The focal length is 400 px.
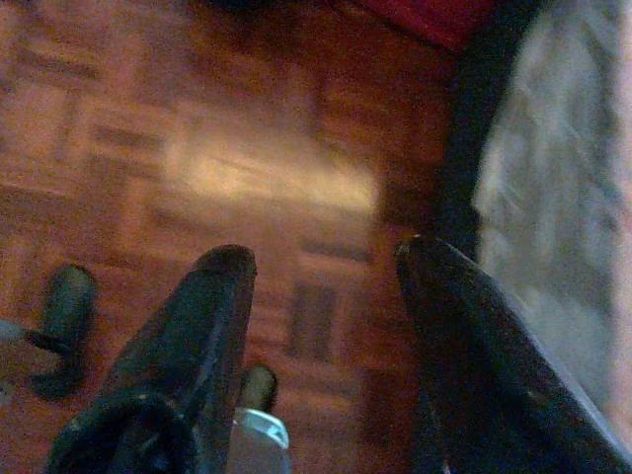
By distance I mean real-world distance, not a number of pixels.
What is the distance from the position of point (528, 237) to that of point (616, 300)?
0.333 feet

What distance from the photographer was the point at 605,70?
34.3 centimetres

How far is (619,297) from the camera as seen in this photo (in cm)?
31.8

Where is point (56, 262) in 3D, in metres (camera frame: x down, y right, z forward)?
(0.042, -0.390, 0.607)

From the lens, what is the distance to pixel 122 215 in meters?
0.626

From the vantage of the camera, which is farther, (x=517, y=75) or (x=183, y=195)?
(x=183, y=195)

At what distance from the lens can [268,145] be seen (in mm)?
667

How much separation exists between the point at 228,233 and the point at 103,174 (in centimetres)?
21.6

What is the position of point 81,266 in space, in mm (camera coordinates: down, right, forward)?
(49, -355, 611)

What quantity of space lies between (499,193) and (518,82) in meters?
0.123

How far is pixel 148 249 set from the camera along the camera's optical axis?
0.629 meters

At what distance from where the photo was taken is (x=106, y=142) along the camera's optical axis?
0.627 metres

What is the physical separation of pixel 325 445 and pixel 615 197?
0.554 meters

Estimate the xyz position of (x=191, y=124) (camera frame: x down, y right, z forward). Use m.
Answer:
(-0.180, -0.197, 0.647)

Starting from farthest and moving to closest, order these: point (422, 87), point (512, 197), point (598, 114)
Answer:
point (422, 87)
point (512, 197)
point (598, 114)

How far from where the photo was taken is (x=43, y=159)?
0.611m

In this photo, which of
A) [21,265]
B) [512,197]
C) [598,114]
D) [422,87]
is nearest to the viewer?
[598,114]

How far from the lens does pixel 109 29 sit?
64.6 cm

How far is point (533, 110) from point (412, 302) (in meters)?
0.410

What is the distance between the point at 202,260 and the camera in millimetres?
85

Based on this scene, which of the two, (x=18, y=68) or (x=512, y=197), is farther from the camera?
(x=18, y=68)

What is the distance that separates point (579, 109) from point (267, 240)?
45.6cm
